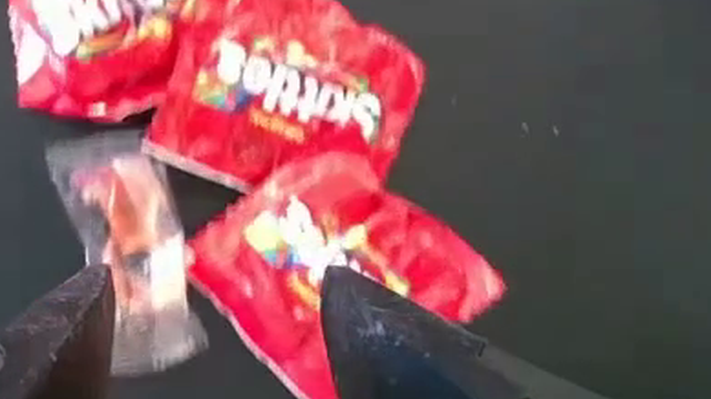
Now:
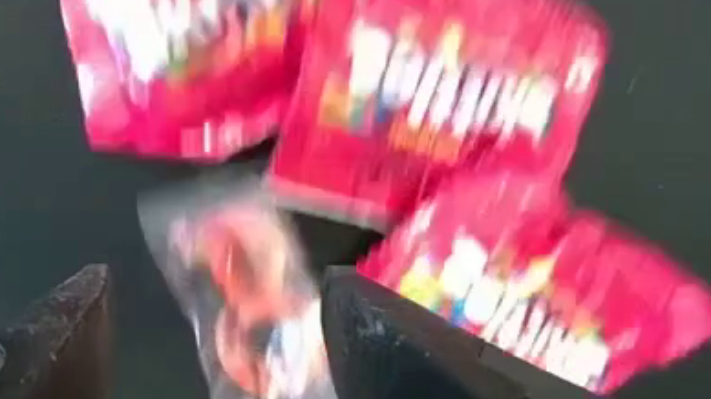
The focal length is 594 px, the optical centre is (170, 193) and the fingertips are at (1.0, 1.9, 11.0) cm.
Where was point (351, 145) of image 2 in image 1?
[218, 120]
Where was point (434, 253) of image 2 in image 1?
[276, 209]
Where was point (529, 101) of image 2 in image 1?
[360, 102]
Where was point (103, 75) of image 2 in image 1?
[33, 54]
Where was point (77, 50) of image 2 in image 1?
[17, 37]
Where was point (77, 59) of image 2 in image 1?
[16, 43]
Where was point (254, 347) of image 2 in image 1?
[129, 267]
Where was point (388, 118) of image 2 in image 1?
[247, 101]
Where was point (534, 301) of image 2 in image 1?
[352, 254]
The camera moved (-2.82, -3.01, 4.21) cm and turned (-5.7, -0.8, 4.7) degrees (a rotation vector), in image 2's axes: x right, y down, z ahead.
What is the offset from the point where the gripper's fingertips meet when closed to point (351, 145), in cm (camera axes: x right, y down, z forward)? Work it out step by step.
Match in image 1: (218, 120)
Lens distortion: small
Corrected for the turn = (218, 120) rotated by (5.7, 0.8, -4.7) degrees = (219, 55)
Parallax in x = 219 - 351 = -132 px
Pixels from centre = 219 - 170 = 49 px
Depth = (focal length * move right - pixels from centre * move ahead) / parallax = (594 * (-2.82) - 49 * 4.21) / (-132) = (-1675.08 - 206.29) / (-132) = -1881.37 / (-132) = 14.3 cm
Right of the camera = (x - centre x) * depth / focal length = (351 - 170) * 14.3 / 594 = 4.4 cm
Down from the camera = (y - centre y) * depth / focal length = (145 - 193) * 14.3 / 594 = -1.2 cm
From the fingertips = (right, down, depth) - fingertips = (4.4, -1.2, 14.3) - (1.0, 1.9, 11.0) = (3.4, -3.1, 3.3) cm
Would closing now pinch that exact spot? no
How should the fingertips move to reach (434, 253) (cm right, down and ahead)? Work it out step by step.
Match in image 1: (276, 209)
Lens distortion: small
Corrected for the turn = (276, 209) rotated by (5.7, 0.8, -4.7) degrees = (283, 141)
Parallax in x = 283 - 434 = -151 px
Pixels from centre = 283 - 170 = 113 px
Depth = (focal length * move right - pixels from centre * move ahead) / parallax = (594 * (-2.82) - 113 * 4.21) / (-151) = (-1675.08 - 475.73) / (-151) = -2150.81 / (-151) = 14.2 cm
Right of the camera = (x - centre x) * depth / focal length = (434 - 170) * 14.2 / 594 = 6.3 cm
Down from the camera = (y - centre y) * depth / focal length = (253 - 193) * 14.2 / 594 = 1.4 cm
From the fingertips = (right, down, depth) - fingertips = (6.3, 1.4, 14.2) - (1.0, 1.9, 11.0) = (5.3, -0.5, 3.2) cm
Would closing now pinch that exact spot? no
